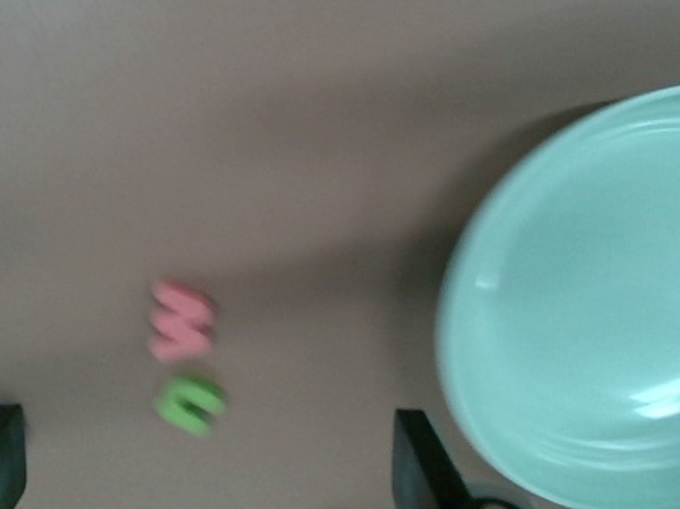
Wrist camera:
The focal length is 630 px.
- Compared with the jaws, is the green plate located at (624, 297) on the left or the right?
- From what I can see, right.
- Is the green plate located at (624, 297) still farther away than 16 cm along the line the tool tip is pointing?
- no
